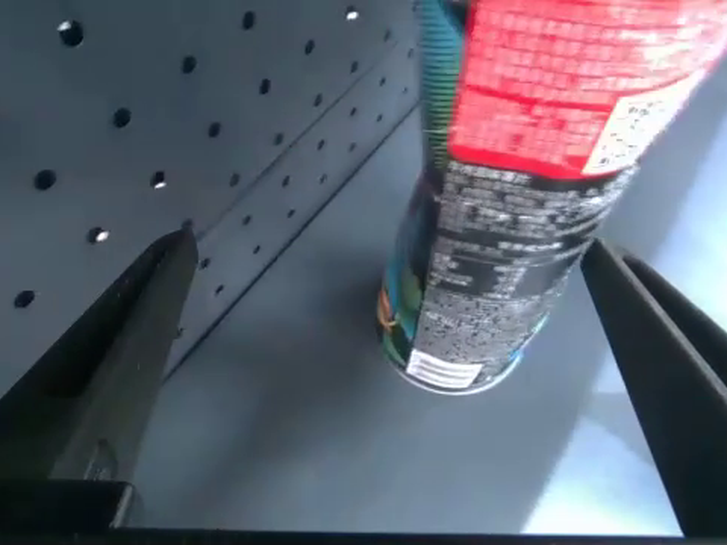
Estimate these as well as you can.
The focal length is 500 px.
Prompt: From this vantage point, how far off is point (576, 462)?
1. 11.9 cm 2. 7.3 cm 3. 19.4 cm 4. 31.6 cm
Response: 3

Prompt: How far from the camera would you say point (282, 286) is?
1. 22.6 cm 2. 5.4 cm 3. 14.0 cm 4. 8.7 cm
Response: 1

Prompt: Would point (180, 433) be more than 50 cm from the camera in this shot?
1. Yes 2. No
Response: 2

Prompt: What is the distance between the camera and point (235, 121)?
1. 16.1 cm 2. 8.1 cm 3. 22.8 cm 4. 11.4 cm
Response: 1

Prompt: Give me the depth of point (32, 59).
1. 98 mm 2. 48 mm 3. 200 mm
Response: 1

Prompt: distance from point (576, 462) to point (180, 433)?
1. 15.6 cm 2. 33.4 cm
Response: 1

